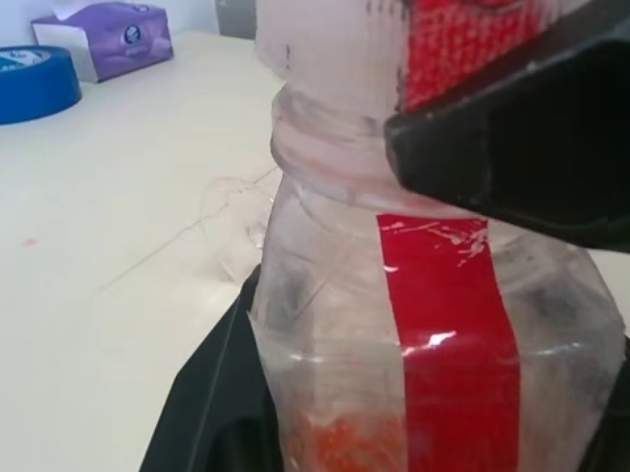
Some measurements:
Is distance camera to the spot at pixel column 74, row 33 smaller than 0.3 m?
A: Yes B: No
B
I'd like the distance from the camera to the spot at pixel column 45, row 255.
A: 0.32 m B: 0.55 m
A
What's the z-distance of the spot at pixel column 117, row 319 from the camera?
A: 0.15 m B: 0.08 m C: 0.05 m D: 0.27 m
D
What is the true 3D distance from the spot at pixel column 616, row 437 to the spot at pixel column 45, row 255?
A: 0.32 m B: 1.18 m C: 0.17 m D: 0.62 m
A
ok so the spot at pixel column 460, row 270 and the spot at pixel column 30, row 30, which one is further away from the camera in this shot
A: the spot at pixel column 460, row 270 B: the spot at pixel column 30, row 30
B
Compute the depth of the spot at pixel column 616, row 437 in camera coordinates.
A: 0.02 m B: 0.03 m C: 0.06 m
C
